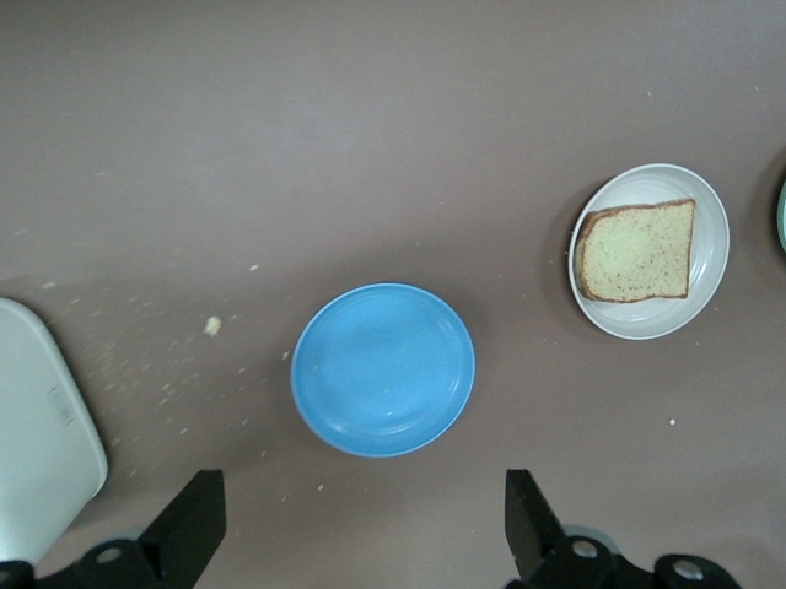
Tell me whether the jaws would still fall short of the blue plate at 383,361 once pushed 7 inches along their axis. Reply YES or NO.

YES

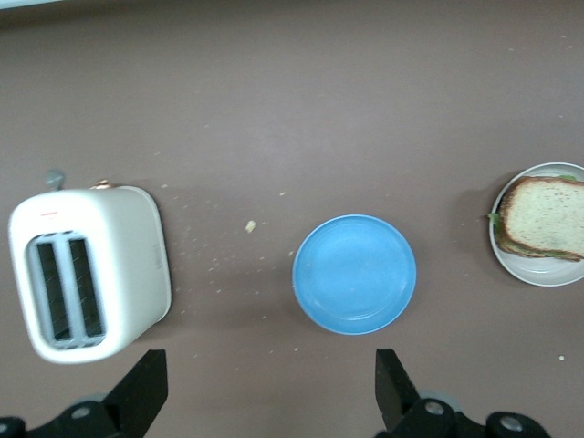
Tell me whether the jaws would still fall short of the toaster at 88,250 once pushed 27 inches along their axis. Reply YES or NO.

NO

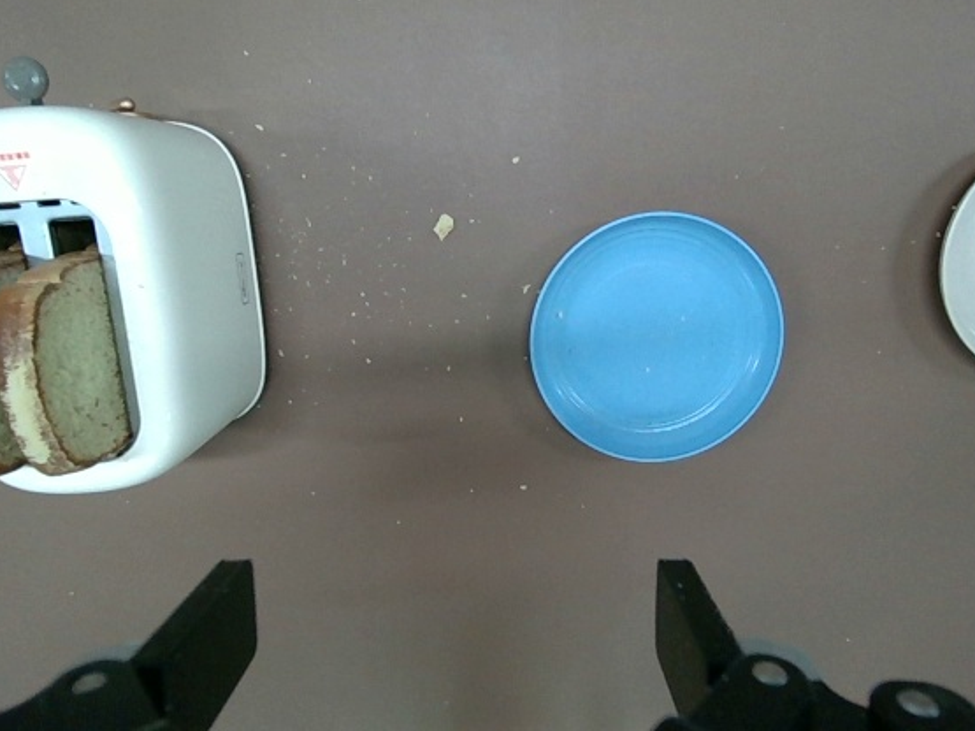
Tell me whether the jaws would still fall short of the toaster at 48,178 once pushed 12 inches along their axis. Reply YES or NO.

NO

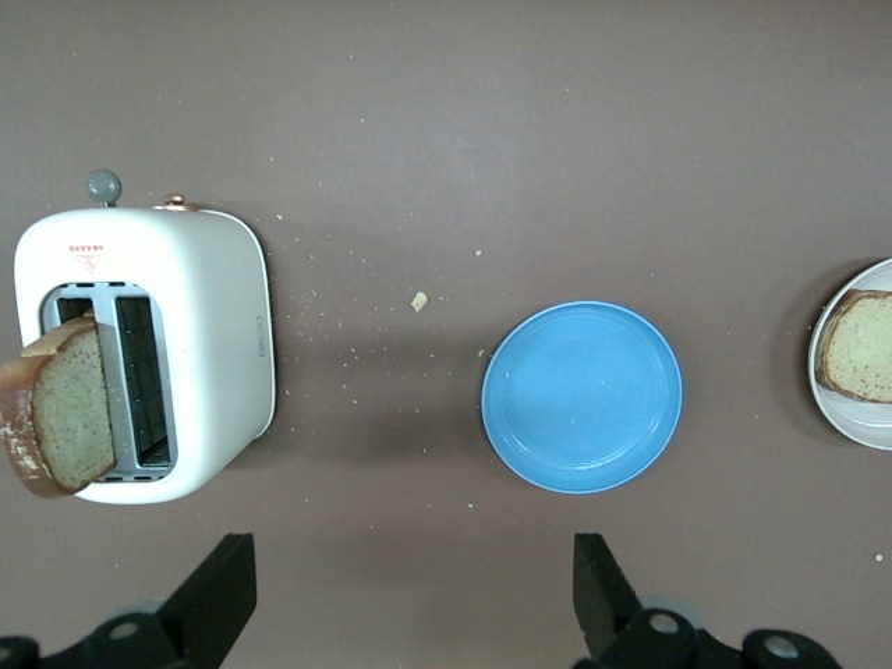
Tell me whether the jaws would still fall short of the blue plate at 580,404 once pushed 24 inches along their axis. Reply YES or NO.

NO

